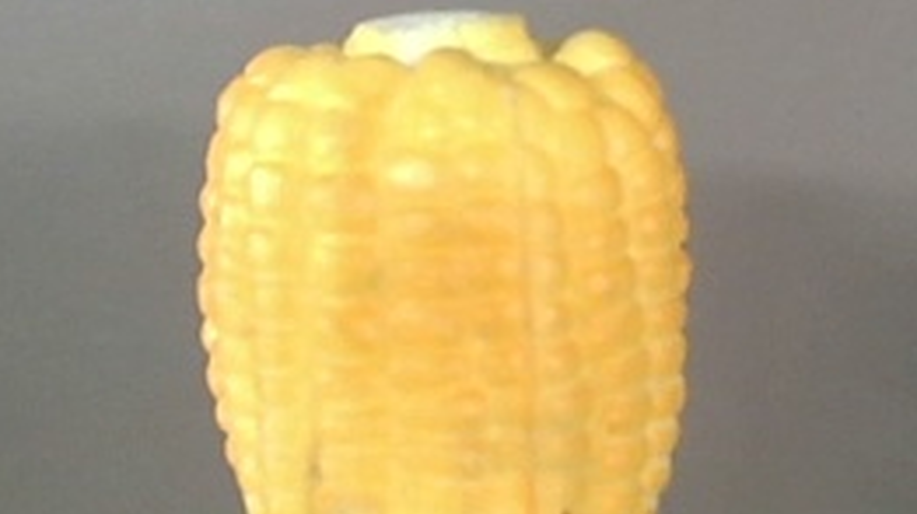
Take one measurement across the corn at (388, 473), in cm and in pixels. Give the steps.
Real size ≈ 4.2 cm
Opposite edges: (236, 473), (666, 473)
Apparent size = 666 - 236 = 430 px
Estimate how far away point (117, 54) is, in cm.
34.1
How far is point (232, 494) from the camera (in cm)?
34.5
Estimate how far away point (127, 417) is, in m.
0.346
